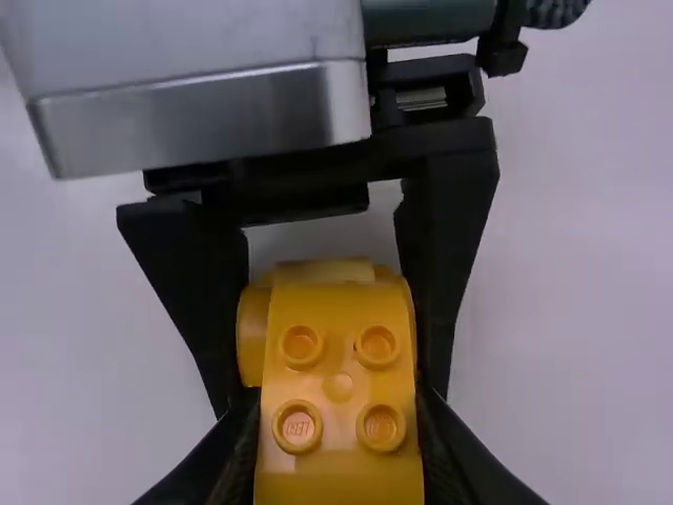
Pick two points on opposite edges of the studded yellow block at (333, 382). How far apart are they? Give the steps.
Real size ≈ 3.2 cm
Endpoints: (261, 382), (413, 382)
Apparent size = 413 - 261 = 152 px
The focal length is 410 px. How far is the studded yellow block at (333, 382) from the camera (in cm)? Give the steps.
Depth = focal length * real size / apparent size = 410 * 3.2 / 152 = 8.6 cm
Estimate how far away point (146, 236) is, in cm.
10.7
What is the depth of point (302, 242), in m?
0.18
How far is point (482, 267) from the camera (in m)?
0.17
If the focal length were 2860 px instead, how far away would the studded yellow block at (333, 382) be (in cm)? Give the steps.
Depth = focal length * real size / apparent size = 2860 * 3.2 / 152 = 60.2 cm
